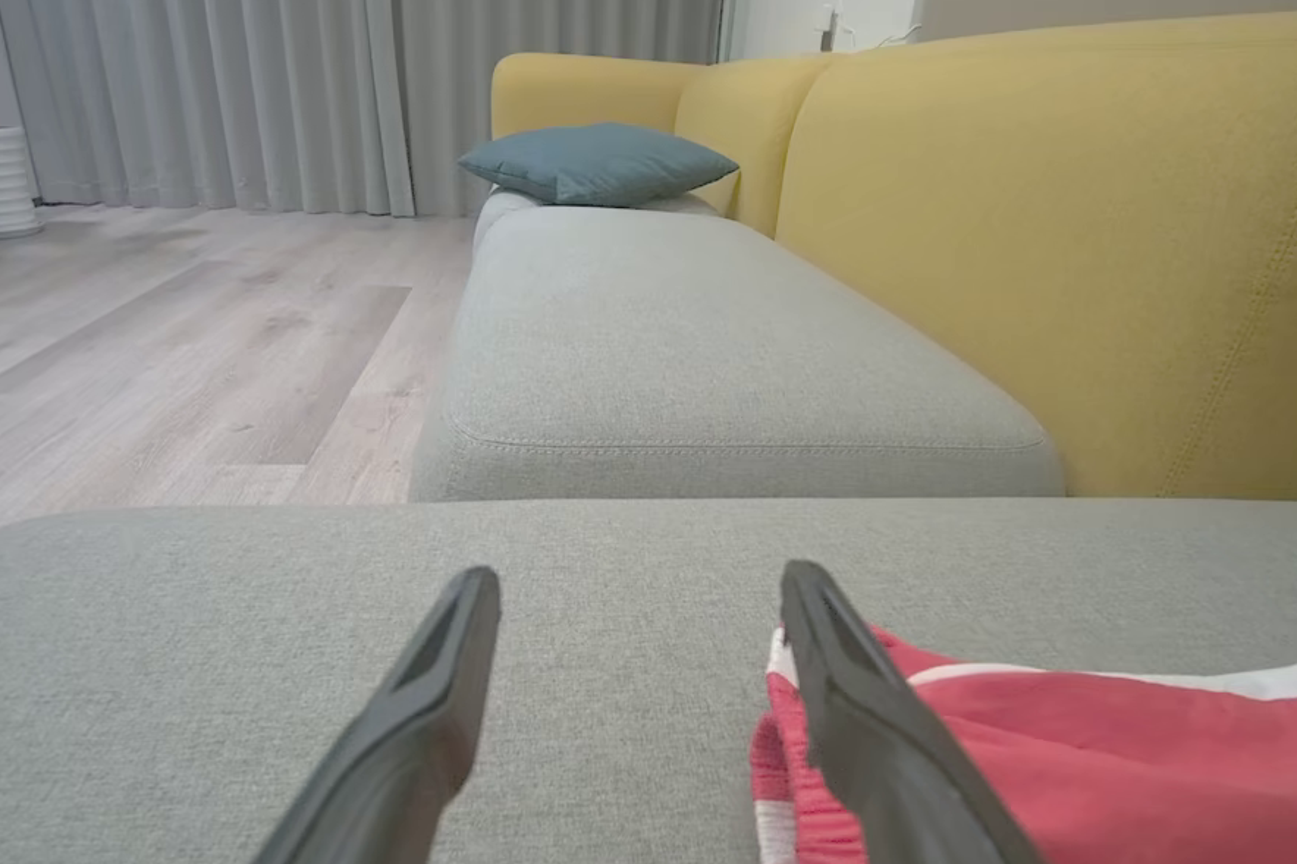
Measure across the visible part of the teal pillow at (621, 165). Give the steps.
True size ≈ 65.2 cm
Edges: (459, 165), (737, 165)
Size in the image = 737 - 459 = 278 px
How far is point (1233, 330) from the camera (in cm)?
52.5
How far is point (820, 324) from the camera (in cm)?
74.7
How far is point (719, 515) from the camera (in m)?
0.39
